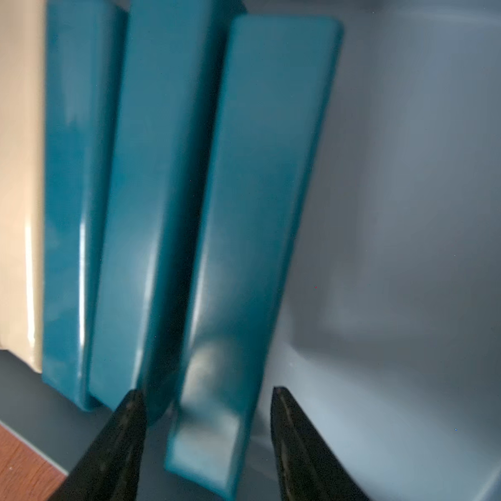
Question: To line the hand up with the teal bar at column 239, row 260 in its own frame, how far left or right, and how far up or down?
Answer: The in-plane displacement from the gripper axis to the teal bar at column 239, row 260 amounts to 6 millimeters to the right and 50 millimeters up.

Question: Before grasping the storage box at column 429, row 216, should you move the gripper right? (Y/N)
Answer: Y

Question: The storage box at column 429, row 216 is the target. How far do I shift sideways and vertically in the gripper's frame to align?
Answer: Go 68 millimeters to the right and 56 millimeters up.

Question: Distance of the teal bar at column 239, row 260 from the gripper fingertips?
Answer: The teal bar at column 239, row 260 is 51 millimeters away.

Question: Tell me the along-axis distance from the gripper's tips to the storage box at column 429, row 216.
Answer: 22 millimeters.

